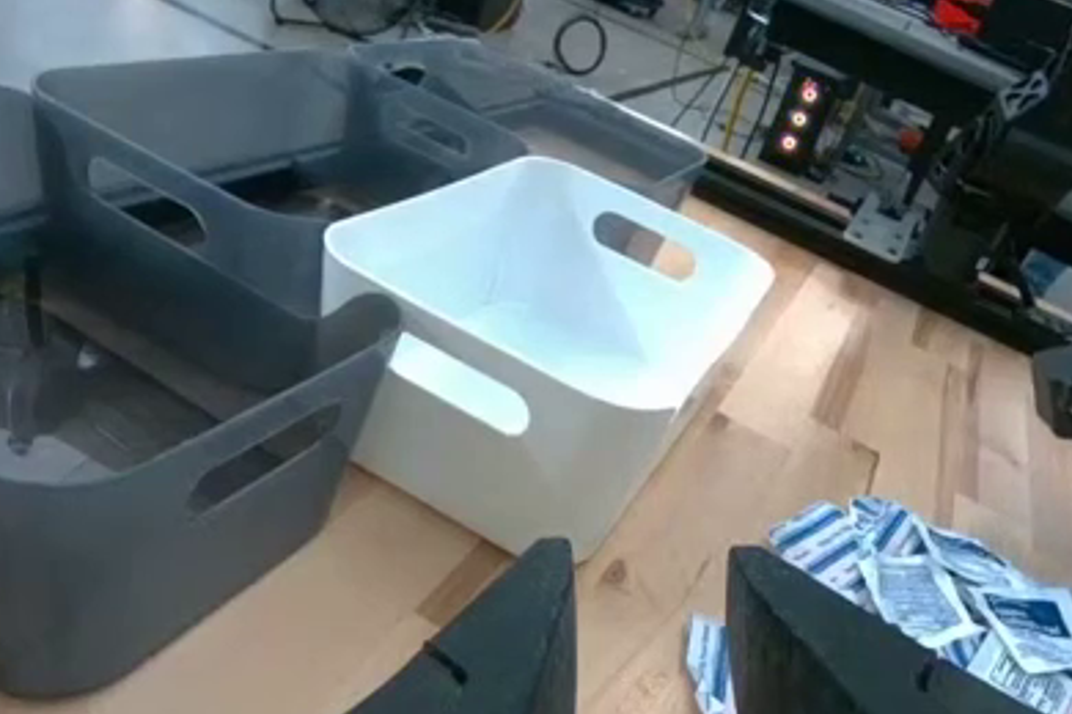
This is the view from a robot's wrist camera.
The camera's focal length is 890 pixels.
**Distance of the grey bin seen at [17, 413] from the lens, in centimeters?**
33.5

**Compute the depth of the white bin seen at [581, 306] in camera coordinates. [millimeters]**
475

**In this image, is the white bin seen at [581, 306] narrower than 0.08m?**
Nope.

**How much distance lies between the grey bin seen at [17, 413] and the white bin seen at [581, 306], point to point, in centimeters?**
26.2

